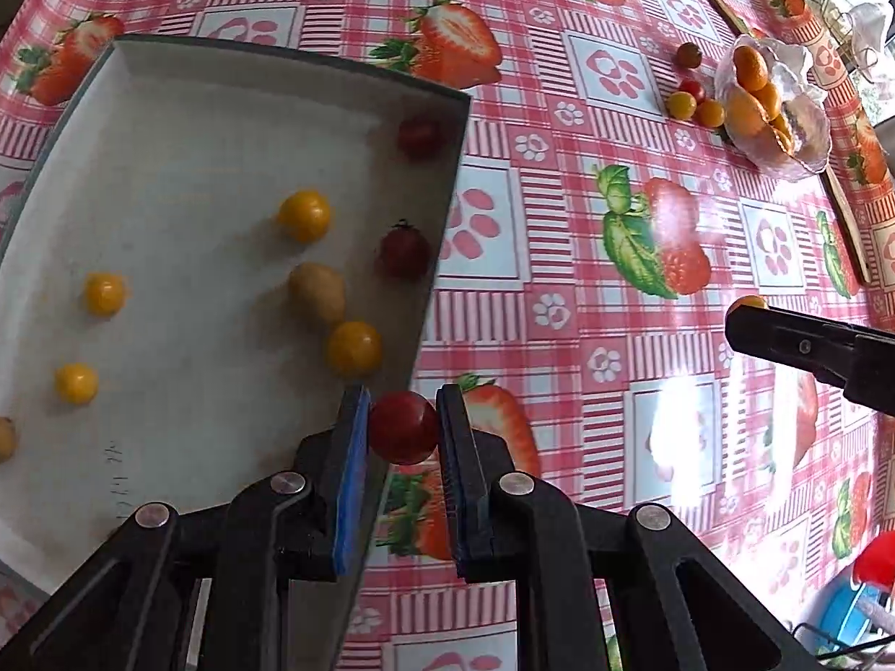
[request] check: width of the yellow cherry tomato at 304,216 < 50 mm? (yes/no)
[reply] yes
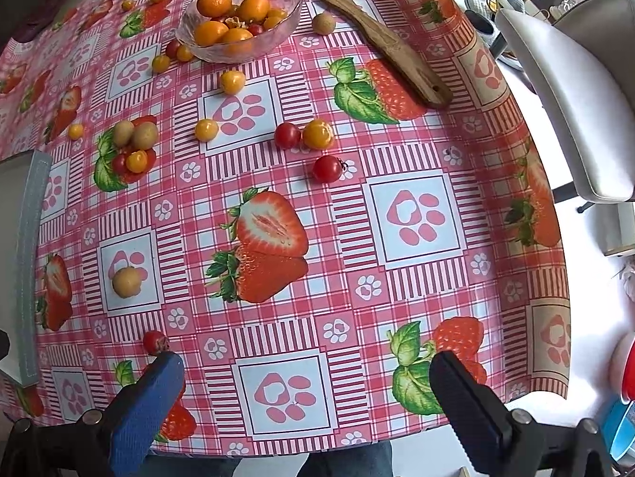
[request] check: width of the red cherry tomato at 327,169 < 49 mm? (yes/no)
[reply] yes
